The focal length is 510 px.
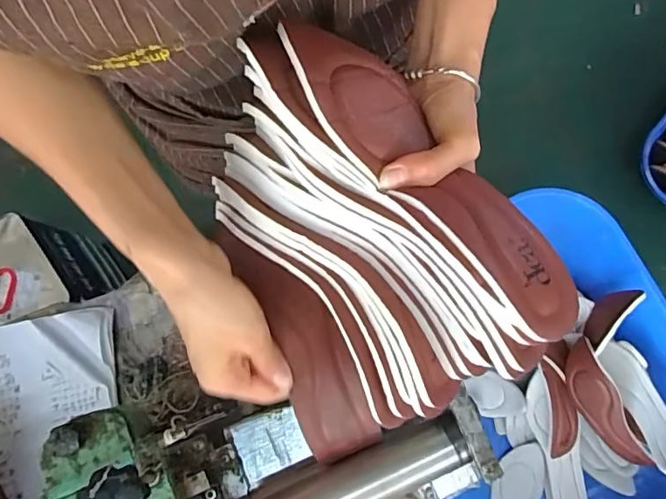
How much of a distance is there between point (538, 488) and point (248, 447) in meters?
0.61

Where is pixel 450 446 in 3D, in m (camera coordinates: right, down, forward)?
(0.083, 0.136, 0.349)

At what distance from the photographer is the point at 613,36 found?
1.52 meters

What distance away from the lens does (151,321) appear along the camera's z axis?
0.65m

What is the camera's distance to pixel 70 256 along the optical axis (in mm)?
1165

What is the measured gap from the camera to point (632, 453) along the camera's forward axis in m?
0.74

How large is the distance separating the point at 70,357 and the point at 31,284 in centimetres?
50.1

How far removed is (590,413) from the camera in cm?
73.7

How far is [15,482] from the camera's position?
2.074 feet

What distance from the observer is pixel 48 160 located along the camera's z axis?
0.32 m

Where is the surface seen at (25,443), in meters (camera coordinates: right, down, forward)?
(-0.357, 0.227, 0.631)

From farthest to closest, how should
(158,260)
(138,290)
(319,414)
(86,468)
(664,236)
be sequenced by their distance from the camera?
(664,236) > (138,290) > (86,468) > (319,414) > (158,260)

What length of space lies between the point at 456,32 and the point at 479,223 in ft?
0.43

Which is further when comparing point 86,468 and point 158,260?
point 86,468

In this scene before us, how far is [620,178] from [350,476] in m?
1.43

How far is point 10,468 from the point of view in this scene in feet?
2.08

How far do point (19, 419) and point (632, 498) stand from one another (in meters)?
0.87

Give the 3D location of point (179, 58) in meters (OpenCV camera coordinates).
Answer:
(-0.085, -0.107, 0.290)

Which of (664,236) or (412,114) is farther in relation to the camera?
(664,236)

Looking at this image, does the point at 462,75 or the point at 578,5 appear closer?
the point at 462,75

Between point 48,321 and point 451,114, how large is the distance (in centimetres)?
55.6

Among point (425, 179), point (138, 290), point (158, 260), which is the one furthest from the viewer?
point (138, 290)

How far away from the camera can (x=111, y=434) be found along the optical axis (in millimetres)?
407
